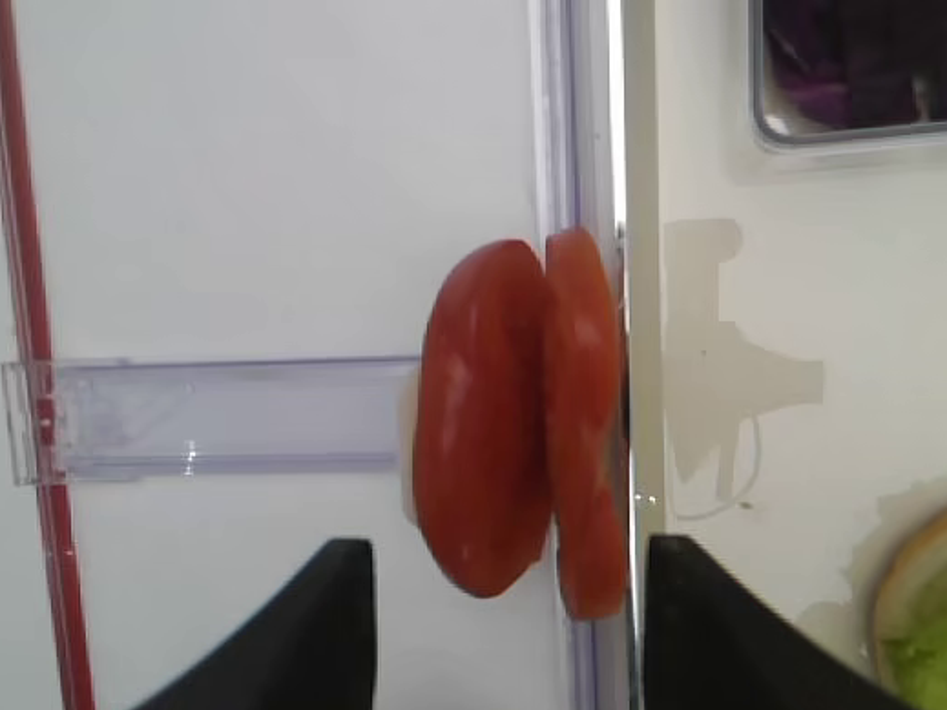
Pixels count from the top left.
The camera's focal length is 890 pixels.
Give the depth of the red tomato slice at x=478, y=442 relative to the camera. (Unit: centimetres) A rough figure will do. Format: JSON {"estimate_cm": 20}
